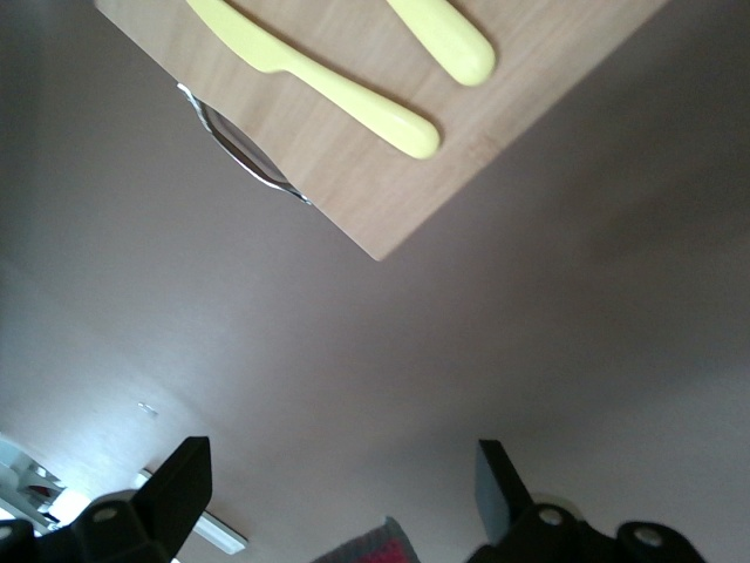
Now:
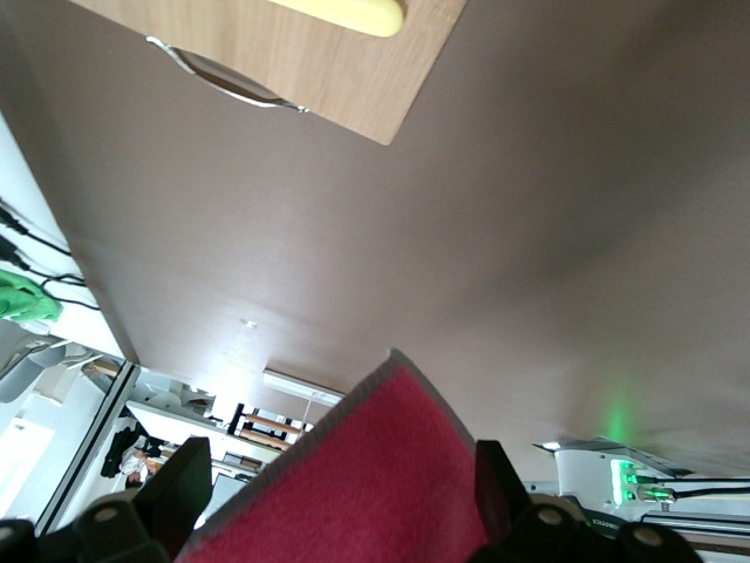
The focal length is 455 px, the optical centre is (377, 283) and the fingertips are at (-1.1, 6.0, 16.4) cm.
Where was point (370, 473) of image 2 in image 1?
out of view
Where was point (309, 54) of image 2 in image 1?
[334, 151]
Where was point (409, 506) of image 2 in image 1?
out of view
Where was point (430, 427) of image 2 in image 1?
out of view
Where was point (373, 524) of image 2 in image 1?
out of view
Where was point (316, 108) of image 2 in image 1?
[320, 203]
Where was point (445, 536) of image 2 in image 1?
out of view
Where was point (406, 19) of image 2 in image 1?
[440, 148]
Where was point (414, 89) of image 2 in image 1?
[423, 216]
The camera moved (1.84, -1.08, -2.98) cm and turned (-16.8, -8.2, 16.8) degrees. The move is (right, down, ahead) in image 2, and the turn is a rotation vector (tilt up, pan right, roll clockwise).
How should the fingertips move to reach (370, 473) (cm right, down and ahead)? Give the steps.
In image 1: out of view, so can't triangulate
Depth by eye ≈ 19.3 cm
Right of the camera = (x - centre x) × depth / focal length = (370 - 377) × 19.3 / 455 = -0.3 cm
Down from the camera = (y - centre y) × depth / focal length = (473 - 283) × 19.3 / 455 = 8.1 cm
From the fingertips = (right, down, depth) - fingertips = (-0.3, 8.1, 19.3) - (-1.1, 6.0, 16.4) = (0.8, 2.1, 2.9) cm
Is that point where the fingertips would close? no
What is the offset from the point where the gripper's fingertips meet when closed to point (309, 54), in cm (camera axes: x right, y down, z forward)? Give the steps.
In image 1: (334, 151)
Lens distortion: small
Corrected for the turn = (334, 151) rotated by (16.8, 8.2, -16.8) degrees = (335, 4)
Shift in y = 4 - 54 = -50 px
Pixels from centre = 4 - 283 = -279 px
Depth = (focal length × move down - pixels from centre × move ahead) / shift = (455 × (-1.08) - (-279) × (-2.98)) / (-50) = (-491.4 - 831.42) / (-50) = -1322.82 / (-50) = 26.5 cm
Right of the camera = (x - centre x) × depth / focal length = (309 - 377) × 26.5 / 455 = -4.0 cm
Down from the camera = (y - centre y) × depth / focal length = (54 - 283) × 26.5 / 455 = -13.3 cm
From the fingertips = (right, down, depth) - fingertips = (-4.0, -13.3, 26.5) - (-1.1, 6.0, 16.4) = (-2.9, -19.3, 10.1) cm
Is that point where the fingertips would close? no
